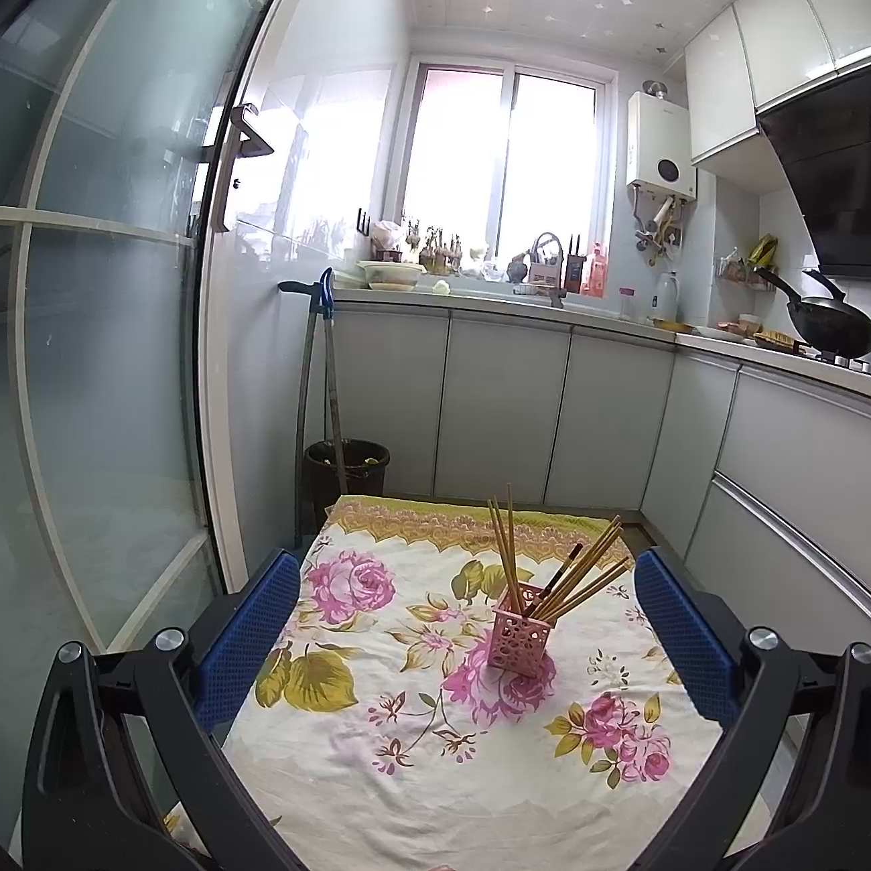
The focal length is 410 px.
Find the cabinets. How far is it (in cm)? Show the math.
Pixel: (510, 408)
Opposite edges: (441, 406), (558, 417)
Span in the image = √((558 - 441)² + (417 - 406)²) = 118 px
Actual span ≈ 39.8 cm
Distance = focal length × actual span / span in the image = 410 × 39.8 / 118 = 138.3 cm
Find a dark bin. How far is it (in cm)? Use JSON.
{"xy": [355, 467], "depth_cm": 110.2}
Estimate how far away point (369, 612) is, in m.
0.553
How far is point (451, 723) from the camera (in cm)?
38.6
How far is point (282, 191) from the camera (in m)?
0.742
